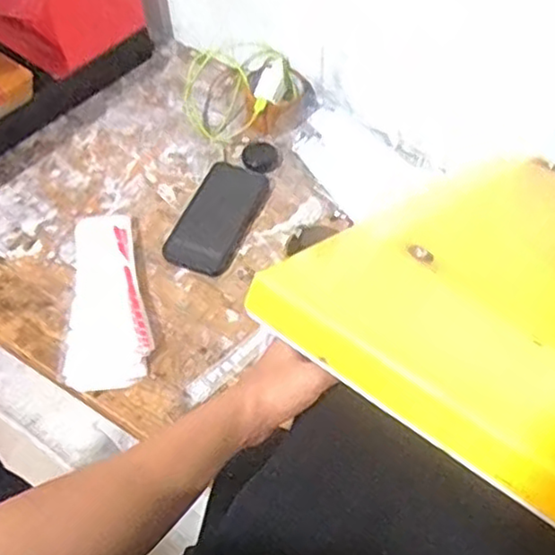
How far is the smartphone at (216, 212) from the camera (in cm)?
85.0
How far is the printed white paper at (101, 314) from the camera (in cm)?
78.0
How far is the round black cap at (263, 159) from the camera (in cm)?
90.4
